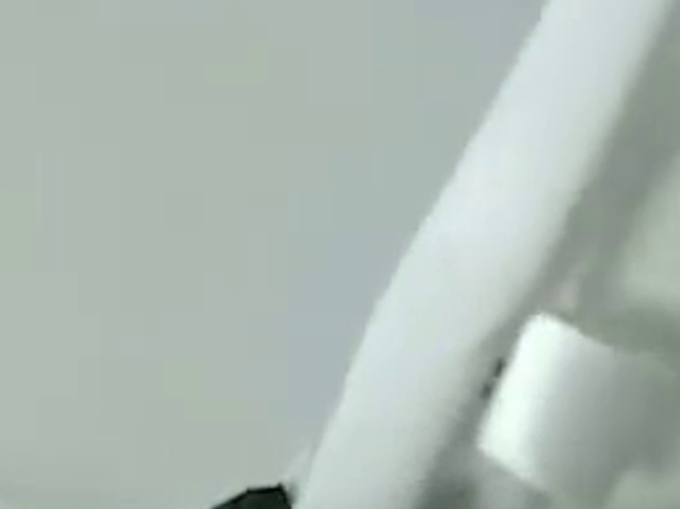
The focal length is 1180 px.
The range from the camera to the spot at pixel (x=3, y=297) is 510 mm.
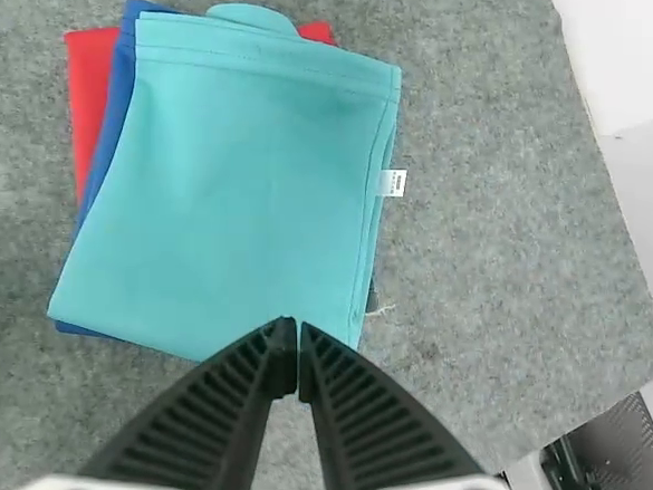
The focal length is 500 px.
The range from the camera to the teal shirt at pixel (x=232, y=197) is 243 mm.
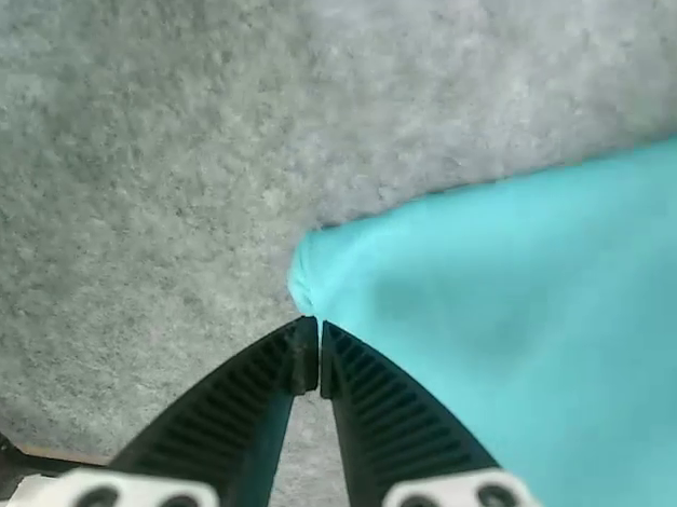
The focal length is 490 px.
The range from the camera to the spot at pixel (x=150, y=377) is 207 mm.
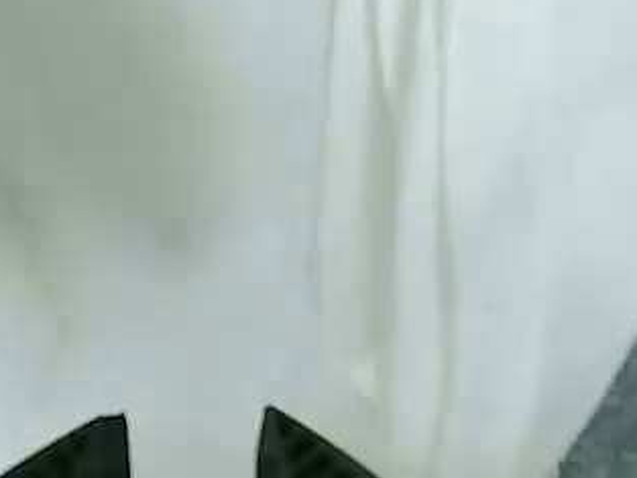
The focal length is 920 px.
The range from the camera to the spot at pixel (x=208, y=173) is 164 mm.
